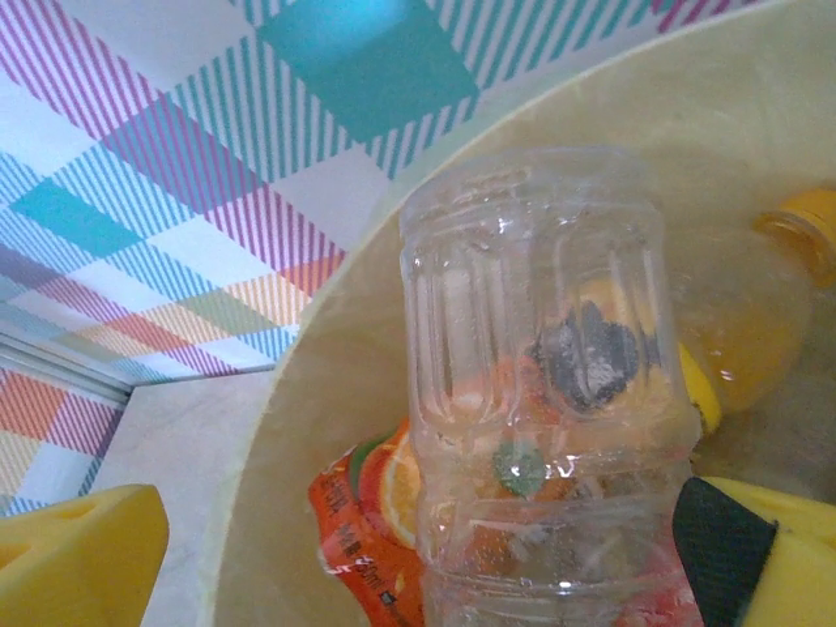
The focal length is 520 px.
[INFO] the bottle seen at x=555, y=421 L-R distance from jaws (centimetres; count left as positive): -3.7
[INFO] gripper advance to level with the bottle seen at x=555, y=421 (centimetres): 4.4
